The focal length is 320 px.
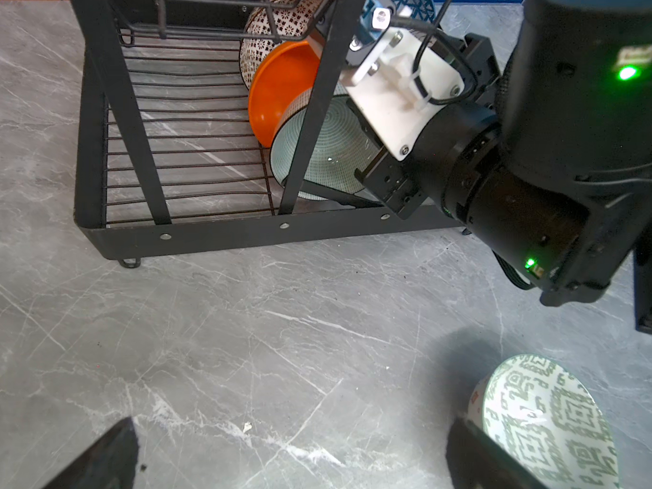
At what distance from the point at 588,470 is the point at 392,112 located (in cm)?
31.1

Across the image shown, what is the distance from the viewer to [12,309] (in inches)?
9.24

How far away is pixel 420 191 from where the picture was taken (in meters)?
0.237

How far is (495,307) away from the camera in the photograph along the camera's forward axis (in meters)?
0.371

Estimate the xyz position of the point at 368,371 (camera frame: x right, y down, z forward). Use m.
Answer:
(0.038, 0.111, 0.301)

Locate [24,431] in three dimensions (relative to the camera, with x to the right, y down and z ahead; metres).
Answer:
(-0.219, 0.127, 0.208)

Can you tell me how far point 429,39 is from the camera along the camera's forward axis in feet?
0.561

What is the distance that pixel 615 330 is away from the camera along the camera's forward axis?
407mm

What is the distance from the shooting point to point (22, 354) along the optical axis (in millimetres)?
225

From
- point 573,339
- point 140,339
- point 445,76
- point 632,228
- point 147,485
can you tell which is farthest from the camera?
point 573,339

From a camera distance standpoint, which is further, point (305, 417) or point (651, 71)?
point (305, 417)

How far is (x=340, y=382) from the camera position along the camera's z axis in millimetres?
289

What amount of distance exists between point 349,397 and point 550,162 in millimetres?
228

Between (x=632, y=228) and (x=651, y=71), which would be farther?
(x=632, y=228)

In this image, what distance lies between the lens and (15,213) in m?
0.264

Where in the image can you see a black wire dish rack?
[244,234]

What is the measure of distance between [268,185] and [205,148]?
0.081 metres

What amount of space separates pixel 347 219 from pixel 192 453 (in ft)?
0.729
